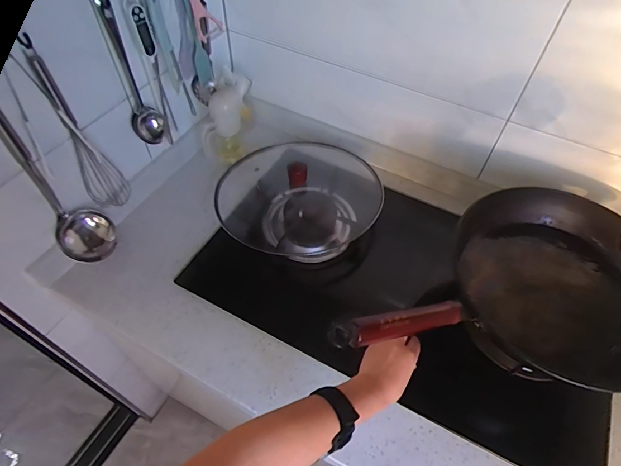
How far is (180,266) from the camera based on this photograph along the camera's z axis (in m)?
0.696

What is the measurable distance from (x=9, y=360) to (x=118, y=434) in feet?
1.420

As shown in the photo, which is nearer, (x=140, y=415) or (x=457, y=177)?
(x=457, y=177)

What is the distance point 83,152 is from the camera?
63.6 cm

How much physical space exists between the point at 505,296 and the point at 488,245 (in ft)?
0.293

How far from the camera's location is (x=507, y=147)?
28.51 inches

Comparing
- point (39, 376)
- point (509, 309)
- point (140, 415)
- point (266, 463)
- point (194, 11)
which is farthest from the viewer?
point (39, 376)

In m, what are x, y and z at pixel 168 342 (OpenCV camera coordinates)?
(-0.226, 0.175, 0.630)

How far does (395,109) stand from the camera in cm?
76.8

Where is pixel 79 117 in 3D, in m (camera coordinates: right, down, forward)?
(-0.335, -0.167, 0.581)

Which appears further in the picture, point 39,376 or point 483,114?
point 39,376

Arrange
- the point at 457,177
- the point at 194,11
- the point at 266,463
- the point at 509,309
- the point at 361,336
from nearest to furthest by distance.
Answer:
the point at 266,463, the point at 361,336, the point at 509,309, the point at 194,11, the point at 457,177

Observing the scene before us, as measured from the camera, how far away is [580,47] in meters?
0.566

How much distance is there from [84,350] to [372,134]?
0.727m

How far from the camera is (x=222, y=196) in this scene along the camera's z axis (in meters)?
0.765

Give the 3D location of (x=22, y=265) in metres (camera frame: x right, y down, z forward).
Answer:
(-0.450, 0.051, 0.622)

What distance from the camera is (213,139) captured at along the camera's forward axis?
806mm

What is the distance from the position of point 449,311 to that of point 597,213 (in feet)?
1.205

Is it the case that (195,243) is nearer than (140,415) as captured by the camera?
Yes

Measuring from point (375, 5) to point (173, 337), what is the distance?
0.635m

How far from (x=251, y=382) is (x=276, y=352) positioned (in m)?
0.059

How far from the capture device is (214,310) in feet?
2.172

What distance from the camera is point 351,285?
784mm
